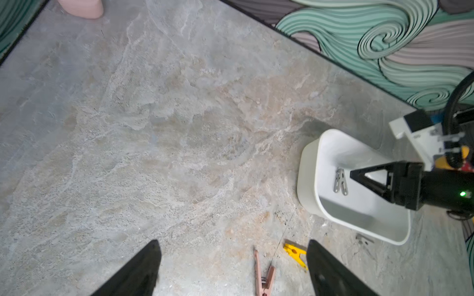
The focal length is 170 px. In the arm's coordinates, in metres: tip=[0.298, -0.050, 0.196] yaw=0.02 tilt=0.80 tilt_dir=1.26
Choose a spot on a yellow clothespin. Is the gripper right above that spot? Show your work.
Yellow clothespin: at (293, 251)
Where the gripper would land: (196, 217)
Offset right in the image ≈ 0.181 m
Offset up in the image ≈ -0.060 m
Image right, in the arm's axes = (cos(yaw), sin(yaw)) = (cos(0.02), sin(0.02)) = (1.000, 0.020)
Image up, in the arm's axes = (-sin(yaw), cos(yaw)) = (-0.020, 1.000)
Move = offset right × image right + offset up × image up = 0.181 × (1.000, 0.020) + (-0.060) × (-0.020, 1.000) = (0.182, -0.056) m
Goal = tip + move = (0.298, -0.050) + (0.182, -0.056) = (0.480, -0.106) m
Distance to move = √(0.182² + (-0.056)²) = 0.190 m
Lined up (within 0.02 m)? 0.190 ≥ 0.02, so no
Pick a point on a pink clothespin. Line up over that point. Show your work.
Pink clothespin: at (264, 283)
Where the gripper would land: (196, 217)
Offset right in the image ≈ 0.118 m
Offset up in the image ≈ -0.100 m
Image right, in the arm's axes = (cos(yaw), sin(yaw)) = (cos(0.02), sin(0.02)) = (1.000, 0.020)
Image up, in the arm's axes = (-sin(yaw), cos(yaw)) = (-0.020, 1.000)
Move = offset right × image right + offset up × image up = 0.118 × (1.000, 0.020) + (-0.100) × (-0.020, 1.000) = (0.120, -0.098) m
Goal = tip + move = (0.298, -0.050) + (0.120, -0.098) = (0.418, -0.148) m
Distance to move = √(0.120² + (-0.098)²) = 0.155 m
Lined up already (within 0.02 m)? 0.155 ≥ 0.02, so no
